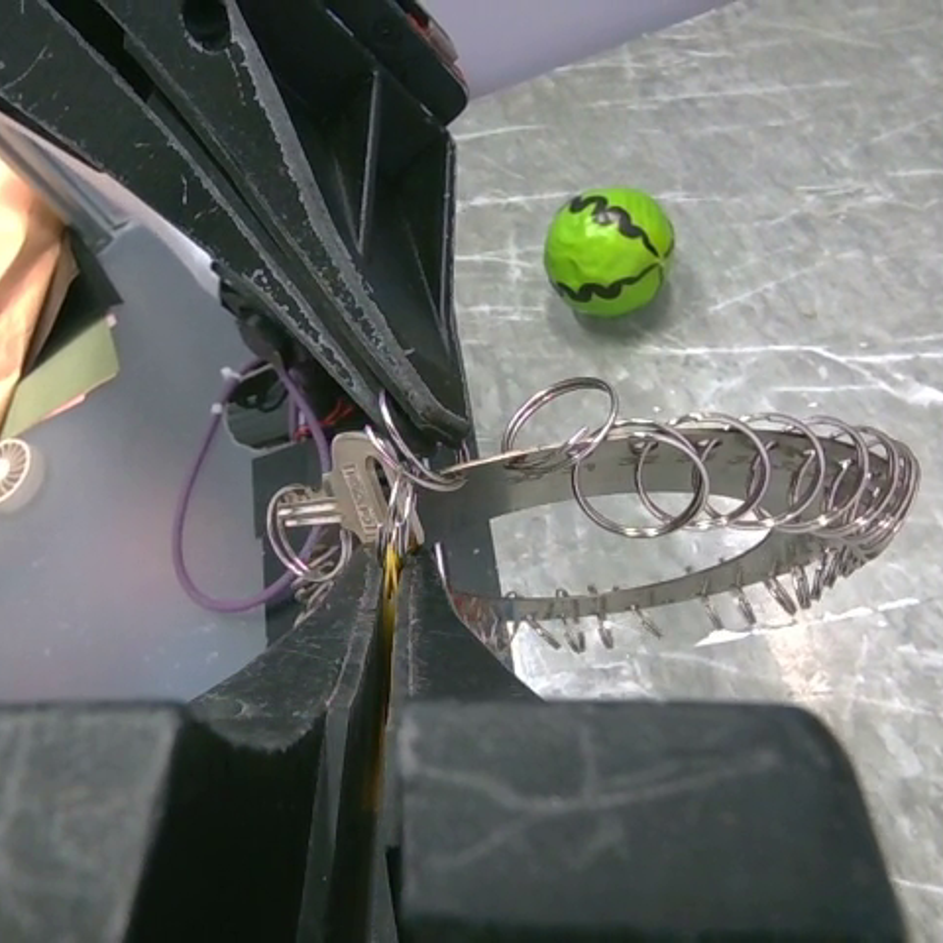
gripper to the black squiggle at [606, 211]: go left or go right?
The black squiggle at [606, 211]? right.

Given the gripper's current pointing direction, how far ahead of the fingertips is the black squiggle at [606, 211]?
About 0.341 metres.

